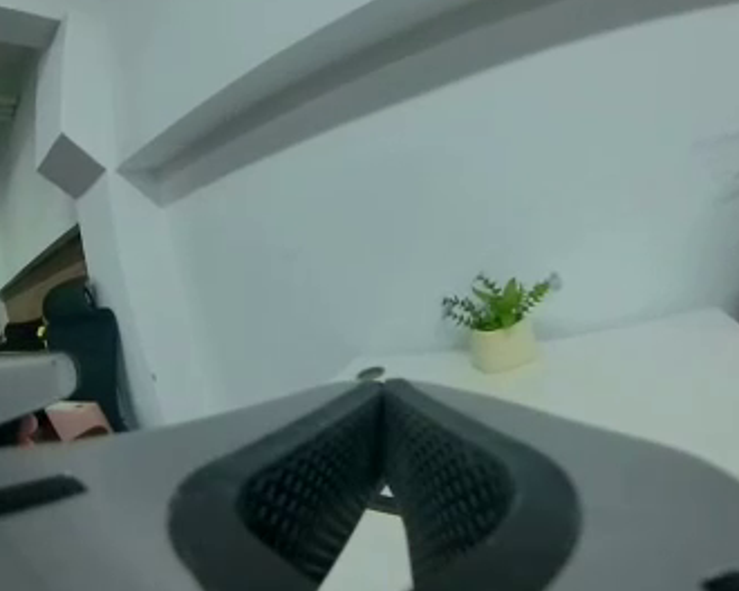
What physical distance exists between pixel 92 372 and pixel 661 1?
6.498 ft

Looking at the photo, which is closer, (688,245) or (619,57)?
(619,57)

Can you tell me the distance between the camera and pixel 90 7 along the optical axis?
78.5cm

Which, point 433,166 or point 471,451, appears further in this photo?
point 433,166

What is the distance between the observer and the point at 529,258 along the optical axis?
2.120ft

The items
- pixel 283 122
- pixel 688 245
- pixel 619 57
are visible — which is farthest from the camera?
pixel 283 122

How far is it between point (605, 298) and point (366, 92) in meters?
0.690

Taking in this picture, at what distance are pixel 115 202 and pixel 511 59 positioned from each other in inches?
49.75

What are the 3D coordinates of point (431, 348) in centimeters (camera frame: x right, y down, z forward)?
(14.3, 12.5, 79.8)

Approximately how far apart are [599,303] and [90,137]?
154.0 centimetres

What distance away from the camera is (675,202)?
19.35 inches

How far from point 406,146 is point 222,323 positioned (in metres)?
0.828

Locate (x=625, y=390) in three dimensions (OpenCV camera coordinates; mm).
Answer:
(361, 154, 424)

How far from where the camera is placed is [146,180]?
105.7 centimetres

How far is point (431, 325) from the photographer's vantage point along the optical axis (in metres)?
0.782

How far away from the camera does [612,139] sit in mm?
508

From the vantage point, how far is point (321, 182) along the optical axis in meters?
0.799

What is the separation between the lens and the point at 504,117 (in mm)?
579

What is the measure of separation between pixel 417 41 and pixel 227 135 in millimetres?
627

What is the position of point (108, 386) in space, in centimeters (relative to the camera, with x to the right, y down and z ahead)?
(-94.8, 37.8, 109.6)

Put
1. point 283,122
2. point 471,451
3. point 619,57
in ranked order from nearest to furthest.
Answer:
point 471,451
point 619,57
point 283,122

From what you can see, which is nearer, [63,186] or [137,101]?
[137,101]

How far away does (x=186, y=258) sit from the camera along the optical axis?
111.2 centimetres
